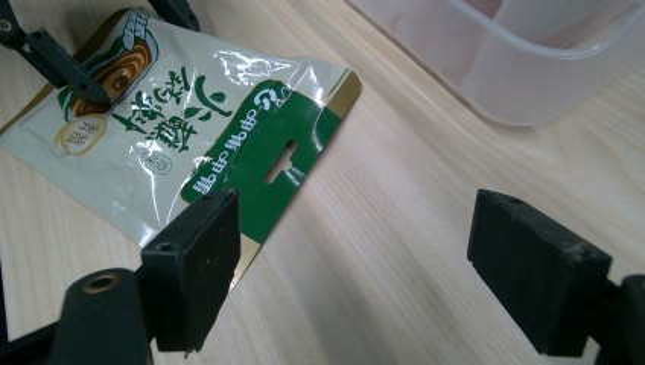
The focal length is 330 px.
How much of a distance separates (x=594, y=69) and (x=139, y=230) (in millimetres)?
198

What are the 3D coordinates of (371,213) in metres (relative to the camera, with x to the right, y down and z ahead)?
(0.022, 0.014, 0.143)

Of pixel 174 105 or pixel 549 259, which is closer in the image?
pixel 549 259

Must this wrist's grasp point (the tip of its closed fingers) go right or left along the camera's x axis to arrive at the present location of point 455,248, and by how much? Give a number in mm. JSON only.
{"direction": "right", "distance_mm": 45}

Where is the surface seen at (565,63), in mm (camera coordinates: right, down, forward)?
(81, -40, 109)

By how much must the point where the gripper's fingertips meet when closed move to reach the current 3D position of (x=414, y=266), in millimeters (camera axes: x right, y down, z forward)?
(28, 27, 18)

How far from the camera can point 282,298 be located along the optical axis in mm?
130

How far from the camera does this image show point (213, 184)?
0.16 m

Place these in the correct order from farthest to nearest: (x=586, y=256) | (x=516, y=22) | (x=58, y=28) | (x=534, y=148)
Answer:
(x=58, y=28) → (x=534, y=148) → (x=516, y=22) → (x=586, y=256)

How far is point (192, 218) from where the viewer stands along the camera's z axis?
0.235 feet

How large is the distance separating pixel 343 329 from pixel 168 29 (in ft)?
0.61

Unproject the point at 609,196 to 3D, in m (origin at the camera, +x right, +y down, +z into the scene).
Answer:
(0.118, 0.006, 0.135)

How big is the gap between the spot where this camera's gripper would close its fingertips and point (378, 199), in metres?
0.04

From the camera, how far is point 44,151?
0.18 metres

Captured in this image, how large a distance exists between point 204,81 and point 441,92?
12.5 centimetres

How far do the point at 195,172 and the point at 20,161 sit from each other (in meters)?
0.11

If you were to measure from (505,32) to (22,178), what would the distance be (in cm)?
23.9

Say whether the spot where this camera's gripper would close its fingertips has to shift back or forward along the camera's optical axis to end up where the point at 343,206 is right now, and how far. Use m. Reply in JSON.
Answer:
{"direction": "forward", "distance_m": 0.034}

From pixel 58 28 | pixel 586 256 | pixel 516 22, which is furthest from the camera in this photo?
pixel 58 28

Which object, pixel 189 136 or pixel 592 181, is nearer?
pixel 592 181

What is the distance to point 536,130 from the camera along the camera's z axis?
15.4 centimetres

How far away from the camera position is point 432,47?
15.5 cm

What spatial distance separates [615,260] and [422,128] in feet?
0.30

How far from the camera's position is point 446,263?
0.425 ft

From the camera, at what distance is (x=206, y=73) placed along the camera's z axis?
0.18 m

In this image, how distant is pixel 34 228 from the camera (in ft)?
0.52

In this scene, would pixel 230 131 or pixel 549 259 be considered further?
pixel 230 131
